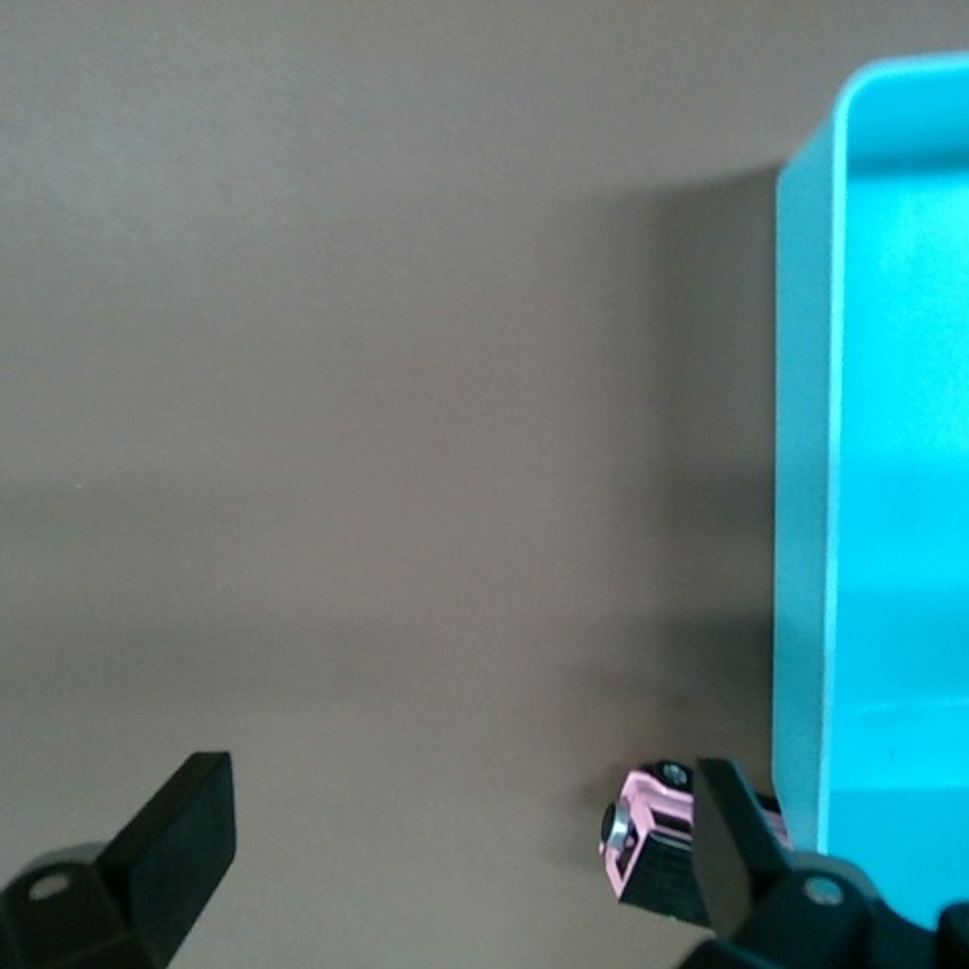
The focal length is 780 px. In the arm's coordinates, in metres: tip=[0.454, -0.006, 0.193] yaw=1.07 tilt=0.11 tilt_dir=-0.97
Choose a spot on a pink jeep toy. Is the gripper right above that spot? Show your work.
Pink jeep toy: pixel (651, 840)
Where the gripper would land: (515, 528)
Error right in the picture ≈ 0.058 m
Error up in the picture ≈ -0.119 m
Picture right, in the arm's axes = (cos(yaw), sin(yaw)) = (cos(1.07), sin(1.07)) = (0.480, 0.877)
Picture up, in the arm's axes = (-sin(yaw), cos(yaw)) = (-0.877, 0.480)
Move = error right × picture right + error up × picture up = 0.058 × (0.480, 0.877) + (-0.119) × (-0.877, 0.480) = (0.132, -0.006) m
Goal = tip + move = (0.454, -0.006) + (0.132, -0.006) = (0.586, -0.012) m
Distance to move = √(0.132² + (-0.006)²) = 0.132 m
Lined up (within 0.02 m)? 0.132 ≥ 0.02, so no
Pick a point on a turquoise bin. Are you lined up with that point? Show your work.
Turquoise bin: pixel (959, 507)
Where the gripper would land: (515, 528)
Error right in the picture ≈ 0.196 m
Error up in the picture ≈ 0.011 m
Picture right, in the arm's axes = (cos(yaw), sin(yaw)) = (cos(1.07), sin(1.07)) = (0.480, 0.877)
Picture up, in the arm's axes = (-sin(yaw), cos(yaw)) = (-0.877, 0.480)
Move = error right × picture right + error up × picture up = 0.196 × (0.480, 0.877) + 0.011 × (-0.877, 0.480) = (0.084, 0.177) m
Goal = tip + move = (0.454, -0.006) + (0.084, 0.177) = (0.538, 0.171) m
Distance to move = √(0.084² + 0.177²) = 0.196 m
Lined up (within 0.02 m)? 0.196 ≥ 0.02, so no
